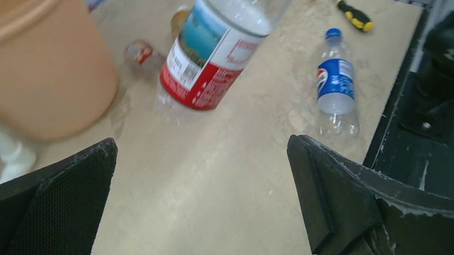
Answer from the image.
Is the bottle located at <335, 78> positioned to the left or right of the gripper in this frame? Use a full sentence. In this image, the bottle located at <335, 78> sits on the gripper's right.
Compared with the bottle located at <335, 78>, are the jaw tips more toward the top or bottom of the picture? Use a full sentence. The jaw tips are closer to the bottom edge than the bottle located at <335, 78>.
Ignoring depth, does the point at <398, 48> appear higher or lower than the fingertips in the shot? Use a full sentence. In the shot, the point at <398, 48> appears higher than the fingertips.
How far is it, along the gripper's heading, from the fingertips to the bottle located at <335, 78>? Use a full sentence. The axial distance from the jaws to the bottle located at <335, 78> is 243mm.
